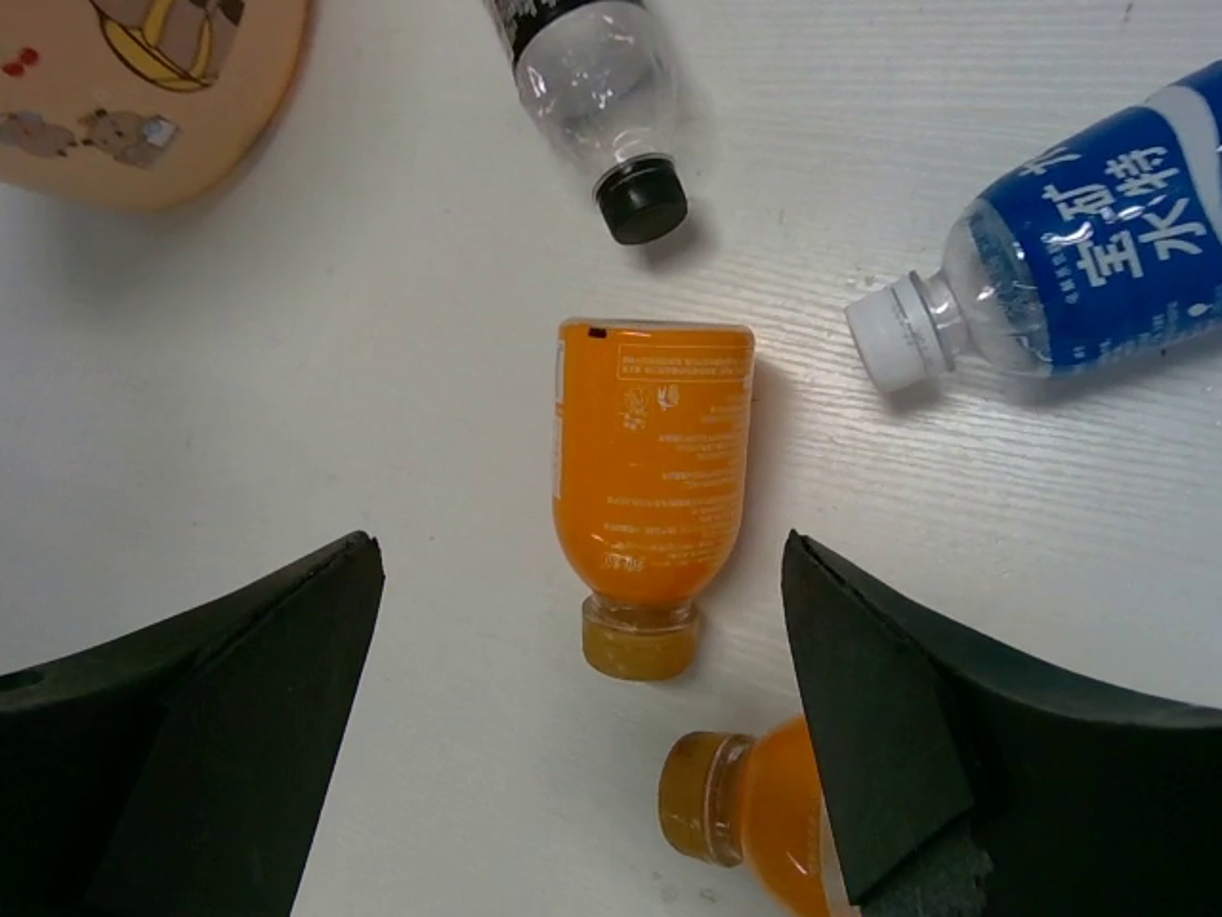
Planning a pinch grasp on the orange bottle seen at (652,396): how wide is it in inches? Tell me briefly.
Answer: It measures about 2.4 inches.
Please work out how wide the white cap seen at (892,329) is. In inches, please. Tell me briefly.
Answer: Looks like 0.9 inches.
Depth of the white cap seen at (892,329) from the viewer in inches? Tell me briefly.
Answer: About 8.5 inches from the camera.
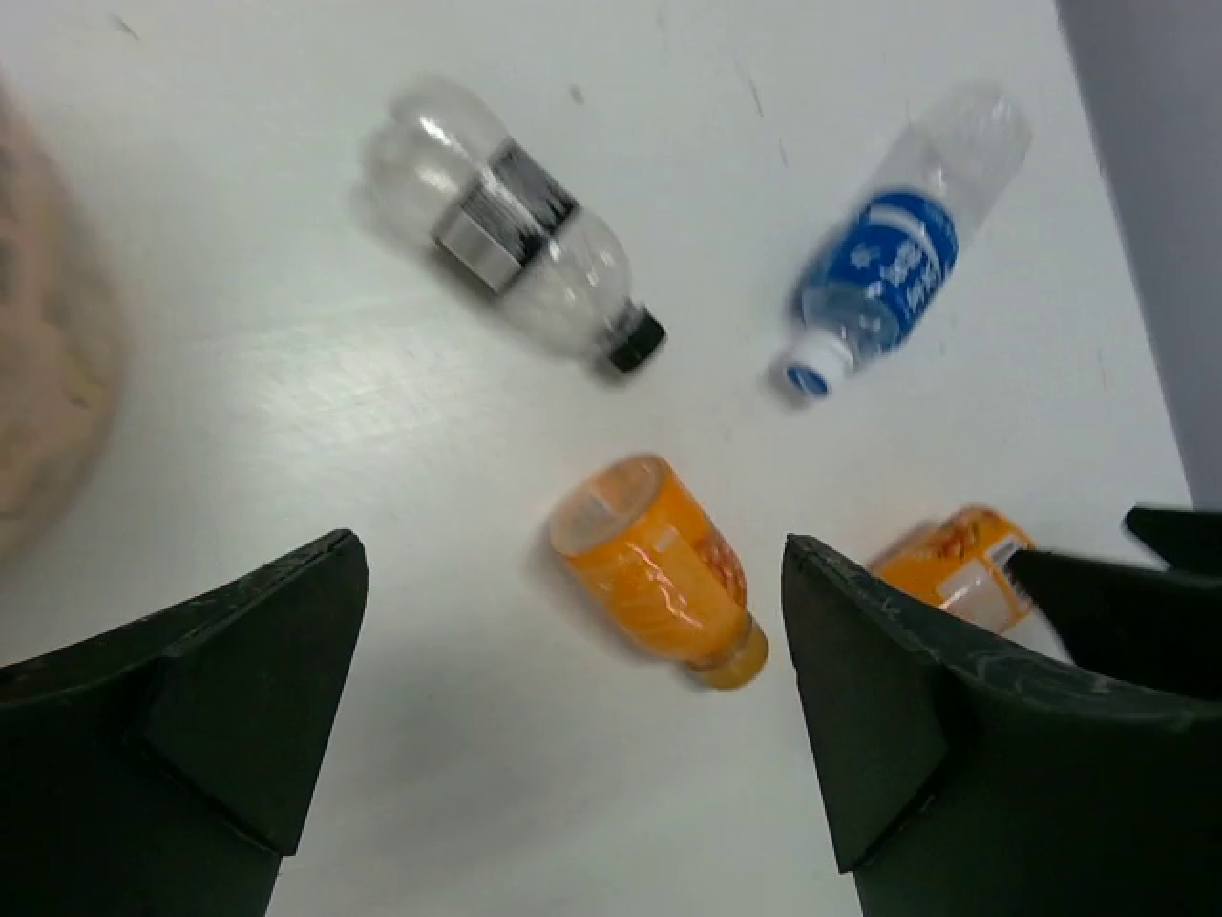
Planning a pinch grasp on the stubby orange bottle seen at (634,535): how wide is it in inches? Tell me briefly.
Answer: It measures about 2.4 inches.
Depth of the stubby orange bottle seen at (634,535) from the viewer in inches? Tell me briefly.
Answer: About 12.2 inches from the camera.
